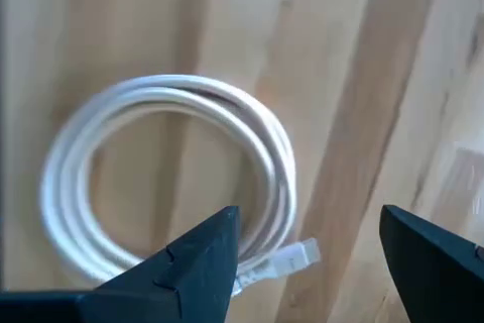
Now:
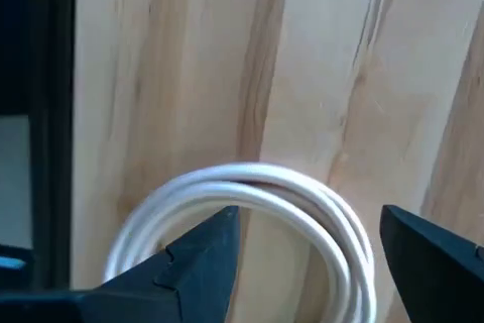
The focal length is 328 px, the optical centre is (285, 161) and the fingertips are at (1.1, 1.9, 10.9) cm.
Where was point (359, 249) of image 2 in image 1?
[283, 155]
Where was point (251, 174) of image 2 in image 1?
[194, 83]
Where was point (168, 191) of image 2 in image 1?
[108, 96]
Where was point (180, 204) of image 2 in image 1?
[123, 107]
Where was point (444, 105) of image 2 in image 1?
[352, 31]
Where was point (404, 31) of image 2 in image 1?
out of view
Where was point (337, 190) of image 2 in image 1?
[266, 104]
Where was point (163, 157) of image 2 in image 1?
[97, 68]
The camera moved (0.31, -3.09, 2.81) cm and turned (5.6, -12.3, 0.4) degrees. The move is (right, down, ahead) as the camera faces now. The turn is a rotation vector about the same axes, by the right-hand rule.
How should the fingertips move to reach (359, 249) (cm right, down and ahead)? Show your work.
Same point in image 1: (283, 155)
Lens distortion: small
With the camera's turn undone = (283, 155) rotated by (-5.6, 12.3, -0.4) degrees = (355, 187)
Disparity in y = 187 - 249 = -62 px
Pixels from centre = 187 - 161 = 26 px
Depth = (focal length * move down - pixels from centre * move ahead) / disparity = (328 * (-3.09) - 26 * 2.81) / (-62) = (-1013.52 - 73.06) / (-62) = -1086.58 / (-62) = 17.5 cm
Right of the camera = (x - centre x) * depth / focal length = (359 - 285) * 17.5 / 328 = 3.9 cm
Down from the camera = (y - centre y) * depth / focal length = (249 - 161) * 17.5 / 328 = 4.7 cm
Offset = (right, down, depth) - fingertips = (3.9, 4.7, 17.5) - (1.1, 1.9, 10.9) = (2.8, 2.8, 6.6) cm
Would the fingertips close on that exact spot? no
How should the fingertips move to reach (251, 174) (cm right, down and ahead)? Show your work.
Same point in image 1: (194, 83)
Lens distortion: small
With the camera's turn undone = (194, 83) rotated by (-5.6, 12.3, -0.4) degrees = (267, 119)
Disparity in y = 119 - 174 = -55 px
Pixels from centre = 119 - 161 = -42 px
Depth = (focal length * move down - pixels from centre * move ahead) / disparity = (328 * (-3.09) - (-42) * 2.81) / (-55) = (-1013.52 - (-118.02)) / (-55) = -895.5 / (-55) = 16.3 cm
Right of the camera = (x - centre x) * depth / focal length = (251 - 285) * 16.3 / 328 = -1.7 cm
Down from the camera = (y - centre y) * depth / focal length = (174 - 161) * 16.3 / 328 = 0.6 cm
Offset = (right, down, depth) - fingertips = (-1.7, 0.6, 16.3) - (1.1, 1.9, 10.9) = (-2.8, -1.3, 5.4) cm
Would the fingertips close on that exact spot? no
